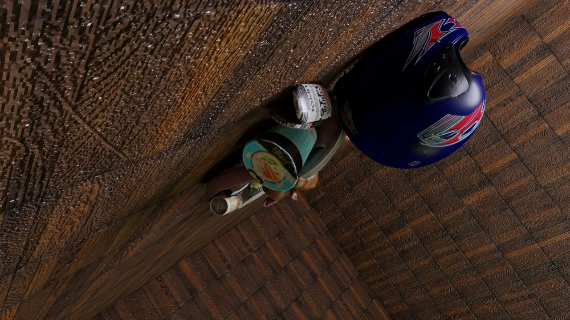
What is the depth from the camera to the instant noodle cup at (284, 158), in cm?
75.0
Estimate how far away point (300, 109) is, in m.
0.651
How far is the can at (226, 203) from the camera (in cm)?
117.8
